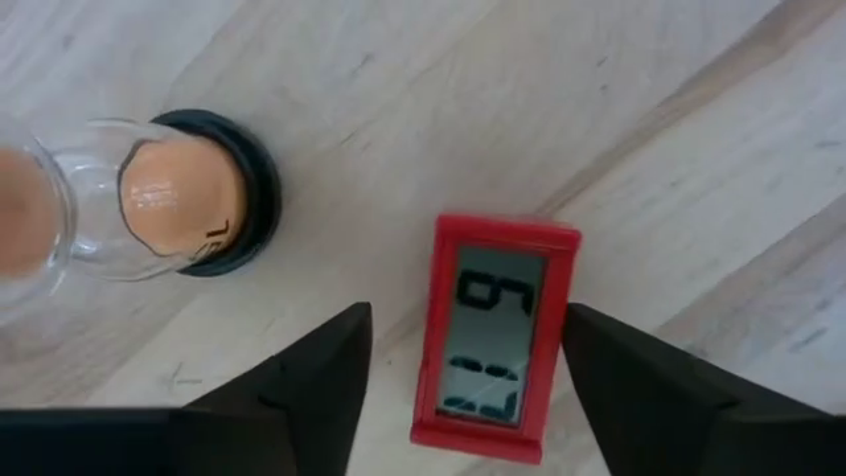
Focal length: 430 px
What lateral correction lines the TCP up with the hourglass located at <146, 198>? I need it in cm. Approximately 7.0 centimetres left.
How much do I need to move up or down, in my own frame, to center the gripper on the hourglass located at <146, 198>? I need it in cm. Looks like 3.3 centimetres up.
